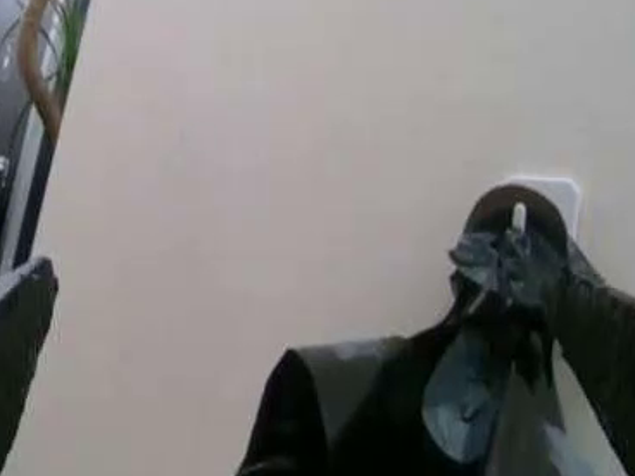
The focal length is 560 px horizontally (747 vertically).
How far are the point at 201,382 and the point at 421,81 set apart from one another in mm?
274

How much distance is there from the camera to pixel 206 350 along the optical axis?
1.684 ft

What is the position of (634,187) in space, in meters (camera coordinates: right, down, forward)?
(0.190, -0.023, 0.371)

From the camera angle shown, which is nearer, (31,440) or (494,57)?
(494,57)

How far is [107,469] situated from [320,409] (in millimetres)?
362

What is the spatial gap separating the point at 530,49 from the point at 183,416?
0.365 metres

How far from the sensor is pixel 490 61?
1.435 feet

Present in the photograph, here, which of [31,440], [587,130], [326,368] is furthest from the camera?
[31,440]

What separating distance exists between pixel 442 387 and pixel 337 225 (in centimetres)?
15.8

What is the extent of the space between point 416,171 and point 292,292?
0.125 m

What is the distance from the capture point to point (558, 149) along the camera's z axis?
0.399 metres

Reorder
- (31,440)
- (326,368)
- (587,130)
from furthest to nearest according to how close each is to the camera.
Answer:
(31,440) > (587,130) > (326,368)

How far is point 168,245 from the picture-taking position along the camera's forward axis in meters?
0.572

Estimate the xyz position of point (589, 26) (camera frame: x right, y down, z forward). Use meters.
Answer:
(0.179, -0.106, 0.407)

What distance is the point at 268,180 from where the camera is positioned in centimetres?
52.2

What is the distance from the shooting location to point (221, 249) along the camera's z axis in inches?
20.96

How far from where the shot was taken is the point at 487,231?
0.365 metres

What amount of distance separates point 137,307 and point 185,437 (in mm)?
131

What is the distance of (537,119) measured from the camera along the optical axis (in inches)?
16.17

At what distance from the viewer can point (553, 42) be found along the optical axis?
1.367 ft

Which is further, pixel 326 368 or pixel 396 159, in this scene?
pixel 396 159

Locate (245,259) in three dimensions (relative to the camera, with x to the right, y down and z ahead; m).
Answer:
(-0.068, 0.015, 0.514)
